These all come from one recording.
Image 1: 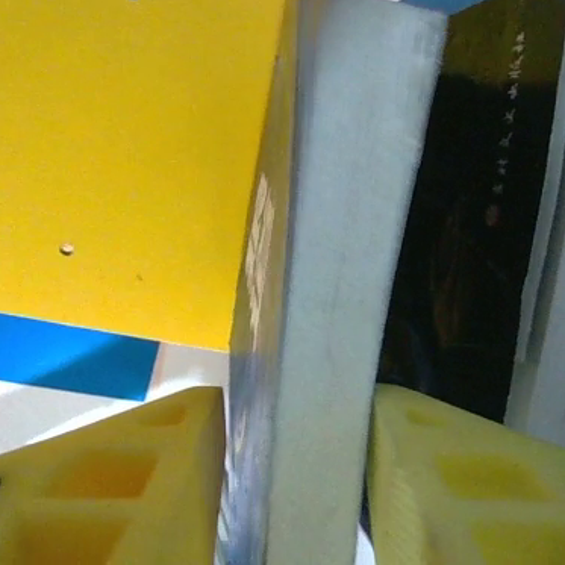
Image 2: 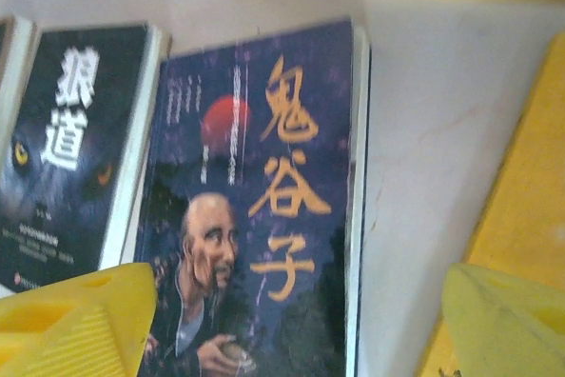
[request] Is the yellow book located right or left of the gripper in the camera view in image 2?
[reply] right
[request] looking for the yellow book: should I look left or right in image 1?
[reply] left
